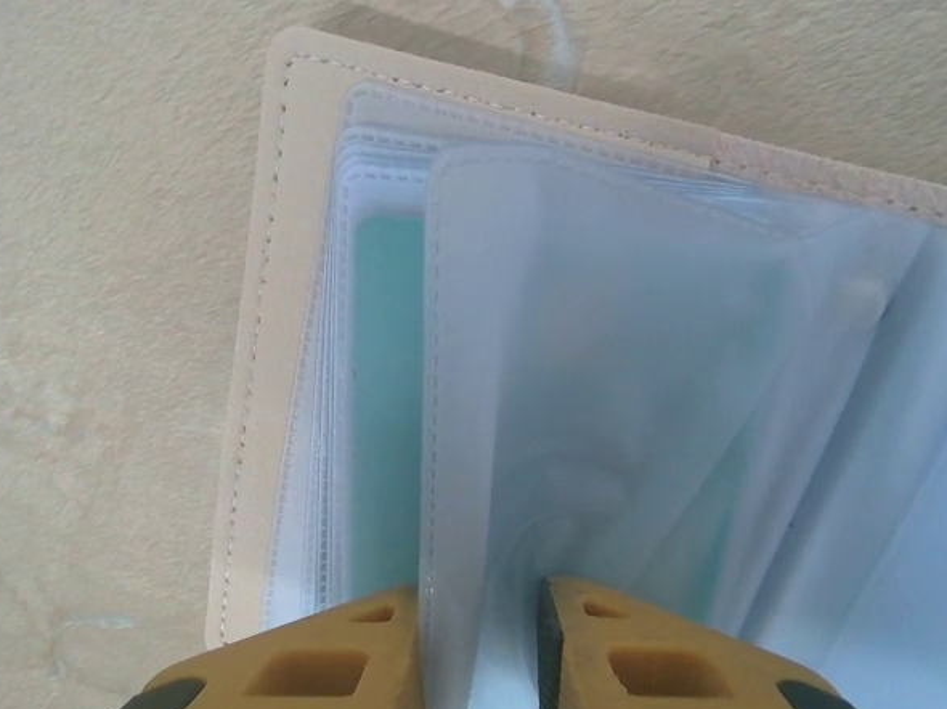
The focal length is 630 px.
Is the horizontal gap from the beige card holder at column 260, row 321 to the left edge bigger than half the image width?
no
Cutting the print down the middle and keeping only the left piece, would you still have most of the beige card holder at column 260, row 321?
yes
